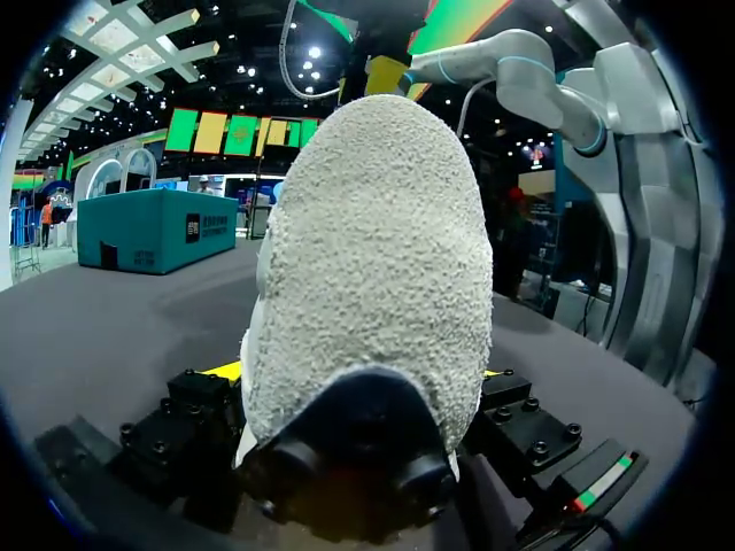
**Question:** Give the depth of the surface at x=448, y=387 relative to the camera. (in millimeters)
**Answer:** 51 mm

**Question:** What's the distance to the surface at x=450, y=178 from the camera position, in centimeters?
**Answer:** 6.0 cm

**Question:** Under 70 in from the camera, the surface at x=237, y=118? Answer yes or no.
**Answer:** no

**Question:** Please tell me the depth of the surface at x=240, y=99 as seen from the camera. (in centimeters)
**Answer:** 395.8 cm

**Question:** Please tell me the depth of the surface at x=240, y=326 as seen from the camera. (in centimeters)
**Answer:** 19.7 cm

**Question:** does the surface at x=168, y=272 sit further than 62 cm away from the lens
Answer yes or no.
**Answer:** no

